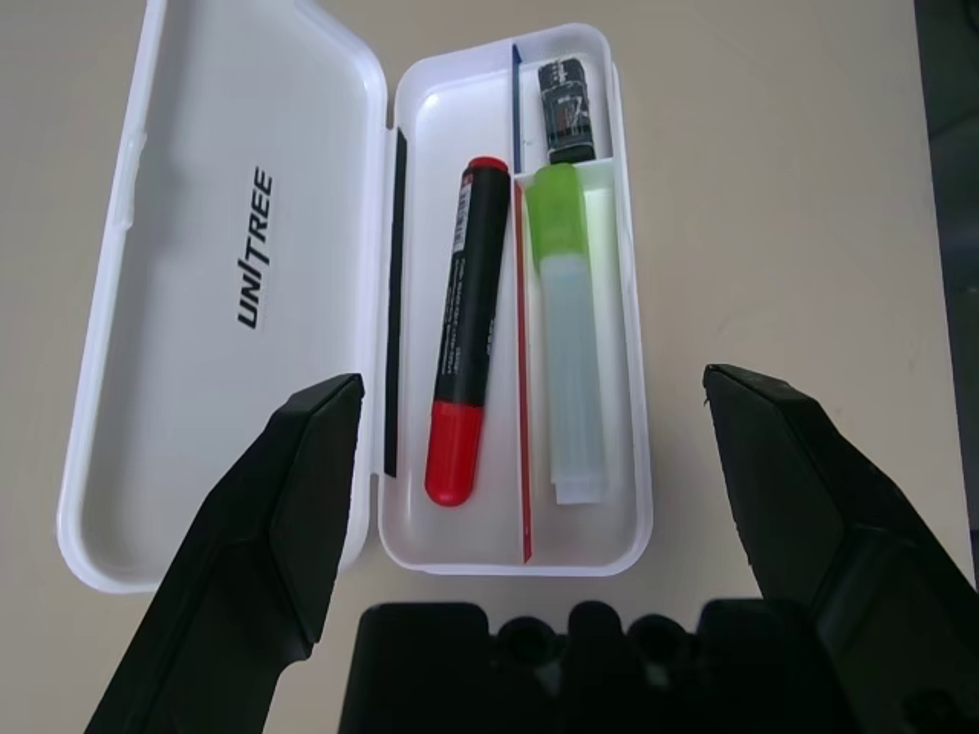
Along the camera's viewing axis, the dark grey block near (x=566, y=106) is 226 mm out.
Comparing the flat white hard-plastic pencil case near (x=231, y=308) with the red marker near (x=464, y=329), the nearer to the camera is the flat white hard-plastic pencil case.
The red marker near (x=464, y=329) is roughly 17 mm across.
